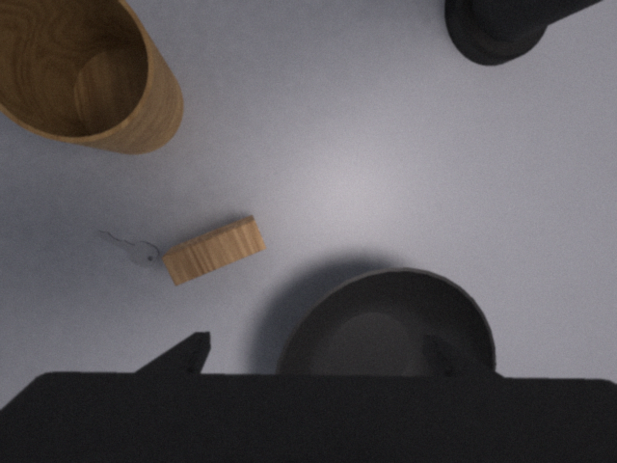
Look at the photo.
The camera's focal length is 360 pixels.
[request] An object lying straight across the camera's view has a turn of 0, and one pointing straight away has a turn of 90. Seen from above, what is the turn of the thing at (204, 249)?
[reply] 21 deg.
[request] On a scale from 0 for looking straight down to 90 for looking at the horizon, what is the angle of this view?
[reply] 14 deg.
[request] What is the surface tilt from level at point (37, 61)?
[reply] 90 deg.
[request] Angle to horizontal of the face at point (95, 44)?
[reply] 90 deg.
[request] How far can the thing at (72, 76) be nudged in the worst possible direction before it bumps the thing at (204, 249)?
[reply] 2.9 inches.
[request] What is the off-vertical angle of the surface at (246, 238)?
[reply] 90 deg.
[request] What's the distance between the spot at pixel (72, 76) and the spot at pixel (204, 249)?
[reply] 6.0 inches.
